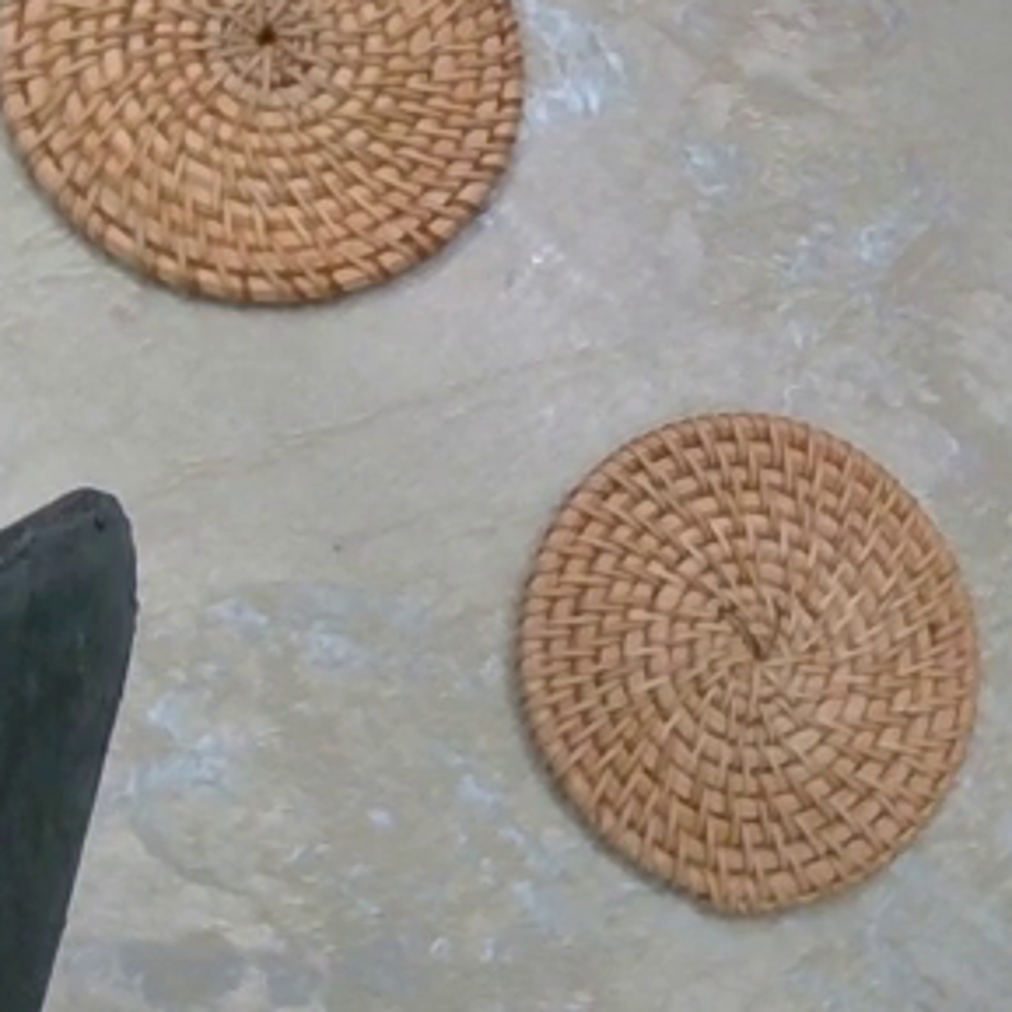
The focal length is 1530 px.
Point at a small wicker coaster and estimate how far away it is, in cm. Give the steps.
Position in the image: (747, 656)
Opposite edges: (576, 488), (920, 832)
Size in pixels = sqrt((920 - 576)^2 + (832 - 488)^2) = 486 px
Real size ≈ 9.9 cm
Distance = focal length * real size / size in pixels = 1530 * 9.9 / 486 = 31.2 cm
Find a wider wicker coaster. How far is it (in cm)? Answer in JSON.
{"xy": [260, 57], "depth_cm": 31.0}
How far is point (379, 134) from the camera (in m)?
0.31
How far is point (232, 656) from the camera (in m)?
0.29
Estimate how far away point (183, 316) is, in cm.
30.0
